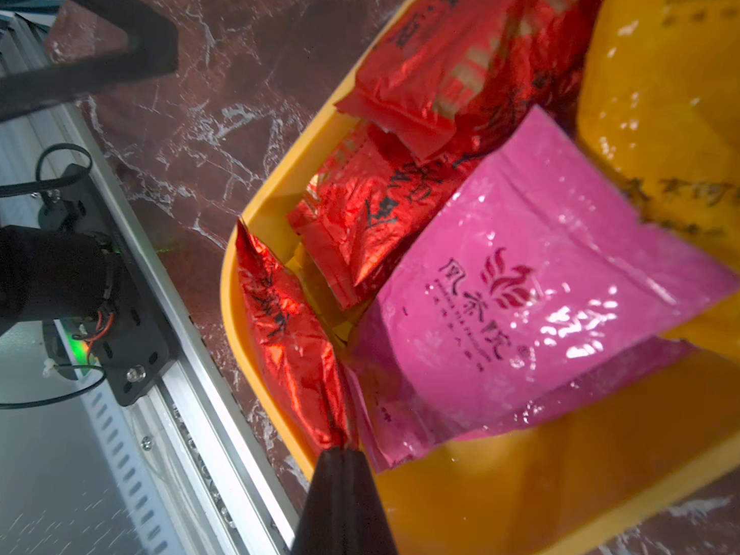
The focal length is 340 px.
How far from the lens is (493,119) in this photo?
0.344 feet

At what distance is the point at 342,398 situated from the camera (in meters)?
0.101

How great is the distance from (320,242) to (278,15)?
178 mm

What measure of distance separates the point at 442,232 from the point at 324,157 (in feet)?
0.225

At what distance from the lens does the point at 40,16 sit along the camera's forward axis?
0.344 m

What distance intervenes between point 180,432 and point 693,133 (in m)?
0.302

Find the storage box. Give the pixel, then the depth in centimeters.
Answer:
[518, 498], 13.9 centimeters

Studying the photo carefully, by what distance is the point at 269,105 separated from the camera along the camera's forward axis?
0.227 meters

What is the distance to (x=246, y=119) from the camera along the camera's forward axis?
233 mm

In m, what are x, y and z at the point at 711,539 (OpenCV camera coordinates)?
(0.138, 0.099, 0.155)

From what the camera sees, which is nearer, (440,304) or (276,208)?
(440,304)

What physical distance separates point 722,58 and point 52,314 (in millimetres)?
336

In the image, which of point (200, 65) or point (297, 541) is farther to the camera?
point (200, 65)

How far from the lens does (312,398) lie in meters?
0.102

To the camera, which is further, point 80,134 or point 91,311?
point 80,134

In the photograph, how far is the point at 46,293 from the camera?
0.209 metres

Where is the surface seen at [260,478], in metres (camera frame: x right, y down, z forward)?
(-0.073, 0.124, 0.221)

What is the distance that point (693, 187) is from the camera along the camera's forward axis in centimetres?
8.3
